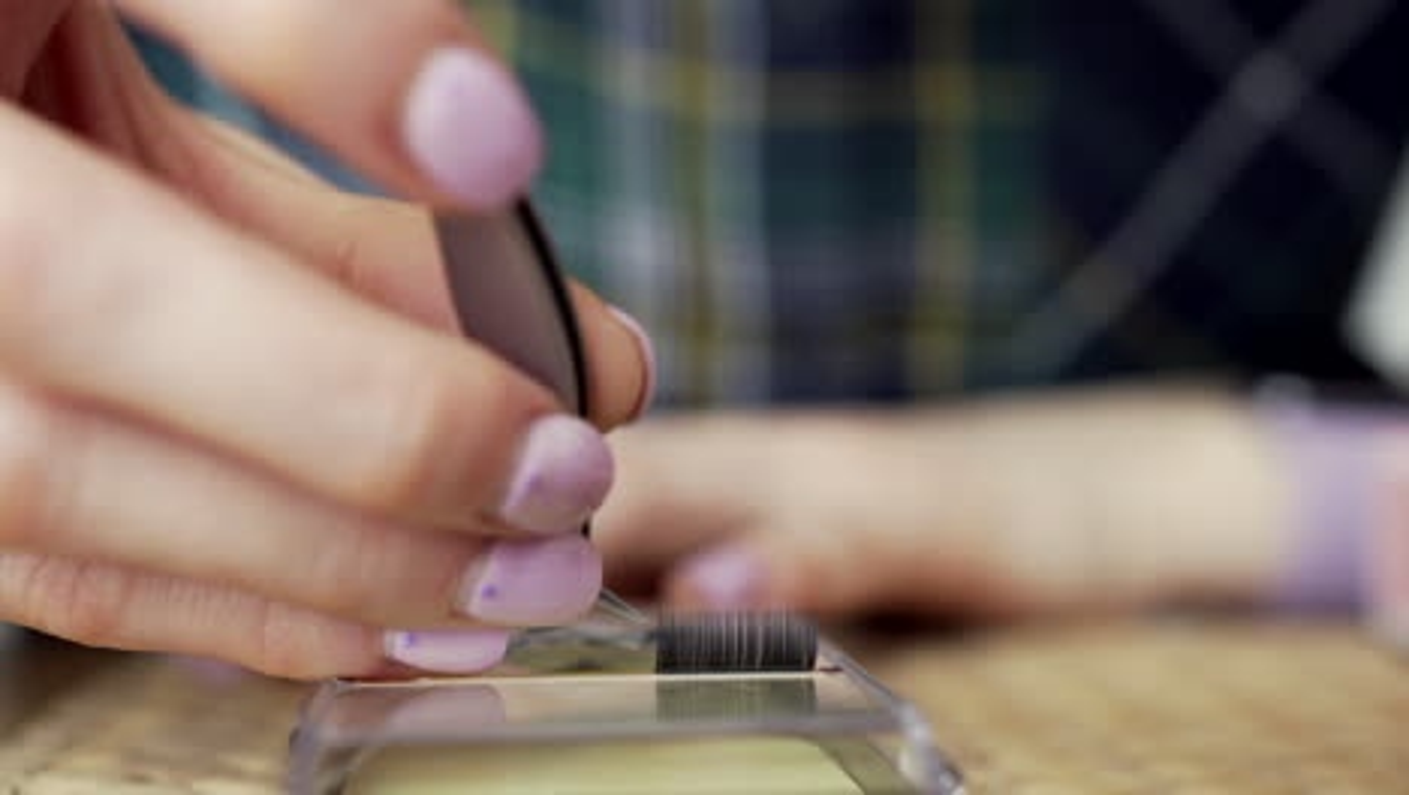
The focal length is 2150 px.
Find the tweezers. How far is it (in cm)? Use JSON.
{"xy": [522, 314], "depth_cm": 25.5}
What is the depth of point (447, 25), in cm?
23.1
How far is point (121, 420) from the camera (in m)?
0.246
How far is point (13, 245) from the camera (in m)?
0.229
